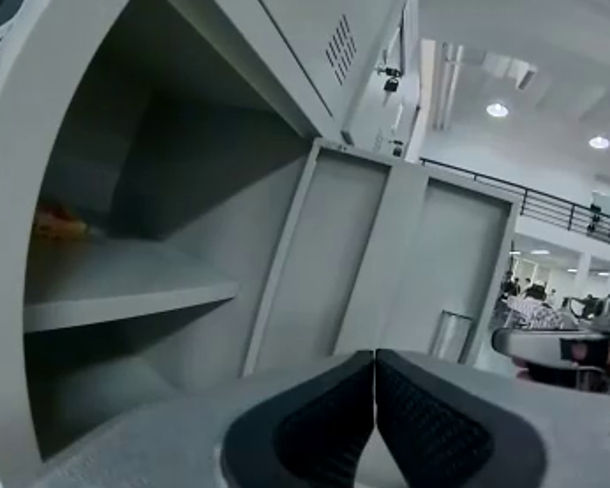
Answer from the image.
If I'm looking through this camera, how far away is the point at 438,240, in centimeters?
27.5 centimeters.
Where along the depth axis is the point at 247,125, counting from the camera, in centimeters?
36.8 centimeters.
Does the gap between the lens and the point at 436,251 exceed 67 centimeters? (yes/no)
No.
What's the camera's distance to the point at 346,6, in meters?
0.236 meters.
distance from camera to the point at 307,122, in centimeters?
28.3 centimeters.
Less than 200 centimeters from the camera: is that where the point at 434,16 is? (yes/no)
Yes.
